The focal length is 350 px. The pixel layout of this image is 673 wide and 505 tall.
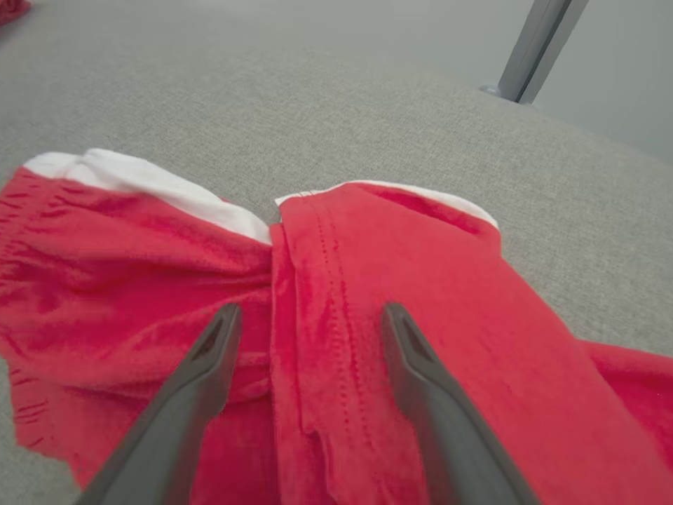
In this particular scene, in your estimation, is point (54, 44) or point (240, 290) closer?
point (240, 290)

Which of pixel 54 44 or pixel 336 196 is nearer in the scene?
pixel 336 196

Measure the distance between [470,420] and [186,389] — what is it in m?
0.059

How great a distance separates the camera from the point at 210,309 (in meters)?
0.106

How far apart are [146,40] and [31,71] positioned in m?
0.098

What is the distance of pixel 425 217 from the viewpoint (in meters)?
0.149

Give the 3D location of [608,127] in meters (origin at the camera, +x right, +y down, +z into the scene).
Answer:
(0.381, -0.175, 0.526)

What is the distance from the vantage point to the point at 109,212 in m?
0.103

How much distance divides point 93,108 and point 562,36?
22.22 inches

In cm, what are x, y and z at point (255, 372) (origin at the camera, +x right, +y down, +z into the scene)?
(-2.5, 3.7, 10.2)

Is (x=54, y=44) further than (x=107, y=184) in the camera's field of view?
Yes

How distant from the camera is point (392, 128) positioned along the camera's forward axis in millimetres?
241

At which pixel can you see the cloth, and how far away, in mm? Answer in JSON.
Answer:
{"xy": [311, 308], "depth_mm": 107}

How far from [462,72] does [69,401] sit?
0.666m

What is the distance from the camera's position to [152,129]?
21.6cm

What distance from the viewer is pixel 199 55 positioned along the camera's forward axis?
293mm

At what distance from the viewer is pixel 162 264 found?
10.3cm

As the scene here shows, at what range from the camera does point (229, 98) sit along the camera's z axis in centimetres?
24.7
